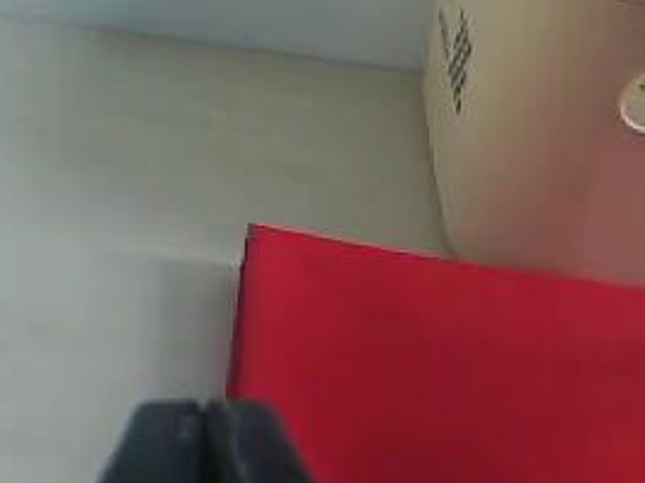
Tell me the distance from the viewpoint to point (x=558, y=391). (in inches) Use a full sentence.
Seen from the camera, point (x=558, y=391) lies at a depth of 17.6 in.

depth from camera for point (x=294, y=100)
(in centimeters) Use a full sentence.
The range from the camera to point (x=294, y=100) is 65.0 cm.

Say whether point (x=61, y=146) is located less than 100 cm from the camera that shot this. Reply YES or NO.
YES

